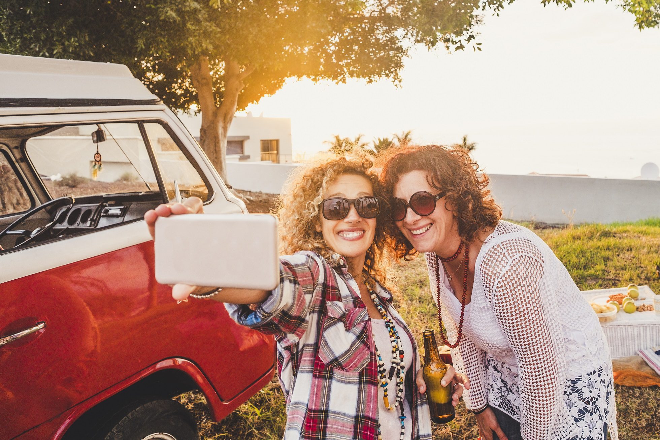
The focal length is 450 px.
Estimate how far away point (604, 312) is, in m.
4.043
